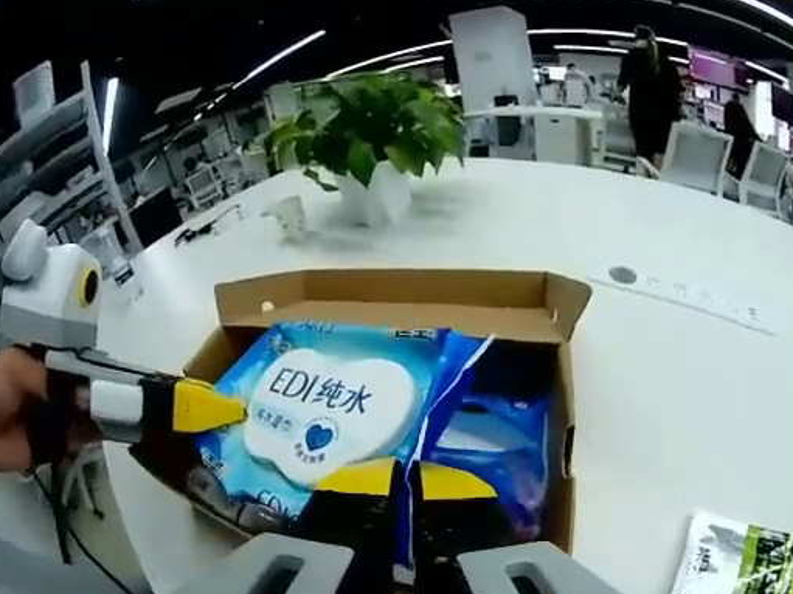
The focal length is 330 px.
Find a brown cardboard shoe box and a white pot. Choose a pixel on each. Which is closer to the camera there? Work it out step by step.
Brown cardboard shoe box: at (509, 304), depth ≈ 33.7 cm
White pot: at (379, 203), depth ≈ 59.9 cm
Compare the depths: 33.7 < 59.9
Closer: brown cardboard shoe box
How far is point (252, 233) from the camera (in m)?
0.794
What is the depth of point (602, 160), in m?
2.319
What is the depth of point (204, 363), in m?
0.251
